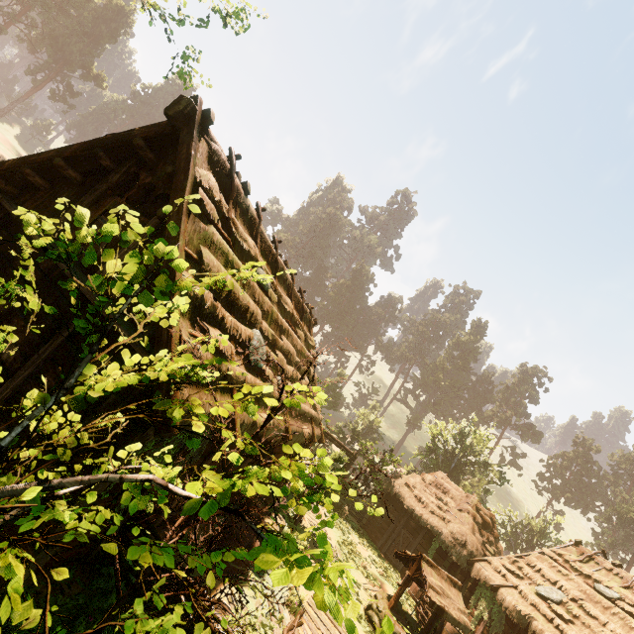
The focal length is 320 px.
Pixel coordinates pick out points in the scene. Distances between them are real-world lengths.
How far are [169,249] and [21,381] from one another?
484 cm

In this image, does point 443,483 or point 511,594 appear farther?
point 443,483

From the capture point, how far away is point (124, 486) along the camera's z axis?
2.99 metres

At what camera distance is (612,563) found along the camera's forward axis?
51.4ft

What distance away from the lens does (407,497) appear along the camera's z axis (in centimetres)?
2078

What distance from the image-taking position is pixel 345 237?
7781 centimetres

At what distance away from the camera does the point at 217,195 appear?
6828 mm

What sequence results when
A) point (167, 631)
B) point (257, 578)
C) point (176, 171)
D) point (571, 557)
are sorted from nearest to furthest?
point (167, 631) < point (176, 171) < point (257, 578) < point (571, 557)

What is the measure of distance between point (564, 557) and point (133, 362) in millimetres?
23459

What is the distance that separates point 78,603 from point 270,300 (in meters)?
7.77

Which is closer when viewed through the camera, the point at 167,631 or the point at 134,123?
the point at 167,631

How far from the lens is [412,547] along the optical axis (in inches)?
758

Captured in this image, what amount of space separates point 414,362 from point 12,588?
233ft

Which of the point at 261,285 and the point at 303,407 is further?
the point at 303,407

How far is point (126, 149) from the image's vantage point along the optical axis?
23.9ft

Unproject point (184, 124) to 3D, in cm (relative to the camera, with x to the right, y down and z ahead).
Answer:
(-275, -401, 659)

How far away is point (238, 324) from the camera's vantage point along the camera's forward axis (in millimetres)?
7152

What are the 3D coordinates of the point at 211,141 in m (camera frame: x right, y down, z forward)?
(-2.40, -4.00, 7.21)

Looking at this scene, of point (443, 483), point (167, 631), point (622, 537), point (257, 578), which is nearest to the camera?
point (167, 631)

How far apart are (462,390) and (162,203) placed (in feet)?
212

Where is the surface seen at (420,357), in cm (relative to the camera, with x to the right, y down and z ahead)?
(2121, 822, 6494)

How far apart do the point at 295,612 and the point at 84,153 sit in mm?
12938

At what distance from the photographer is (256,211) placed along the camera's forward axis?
10.0m
